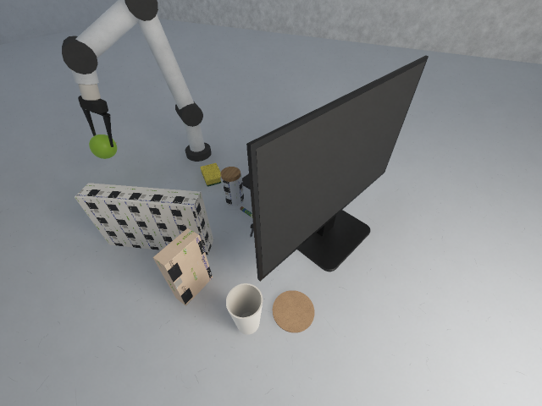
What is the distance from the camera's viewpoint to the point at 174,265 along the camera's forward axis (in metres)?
0.521

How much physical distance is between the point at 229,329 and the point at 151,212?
1.091ft

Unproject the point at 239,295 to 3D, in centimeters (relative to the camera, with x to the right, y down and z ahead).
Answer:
(-6.8, 20.0, 55.5)

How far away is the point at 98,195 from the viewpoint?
0.623 m

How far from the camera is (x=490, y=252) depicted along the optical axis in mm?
728

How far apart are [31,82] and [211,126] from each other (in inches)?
57.11

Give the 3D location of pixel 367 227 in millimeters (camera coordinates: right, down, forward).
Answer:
(292, 76, 783)

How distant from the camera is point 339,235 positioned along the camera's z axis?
2.501 ft

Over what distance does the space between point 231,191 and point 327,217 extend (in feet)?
1.037

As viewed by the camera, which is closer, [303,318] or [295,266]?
[303,318]

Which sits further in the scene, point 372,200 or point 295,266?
point 372,200

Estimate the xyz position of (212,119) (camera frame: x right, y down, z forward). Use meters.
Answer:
(-0.298, -0.428, 1.322)

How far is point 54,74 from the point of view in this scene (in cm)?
184.5

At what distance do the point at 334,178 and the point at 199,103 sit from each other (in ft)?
3.802

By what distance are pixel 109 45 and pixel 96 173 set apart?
487 mm

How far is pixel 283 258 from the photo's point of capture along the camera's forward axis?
60.2 centimetres

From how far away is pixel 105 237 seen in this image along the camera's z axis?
0.728 m

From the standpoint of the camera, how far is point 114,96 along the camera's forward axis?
1551mm

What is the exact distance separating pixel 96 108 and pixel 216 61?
4.992ft

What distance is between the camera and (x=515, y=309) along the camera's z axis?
2.004 feet

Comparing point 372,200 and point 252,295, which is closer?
point 252,295
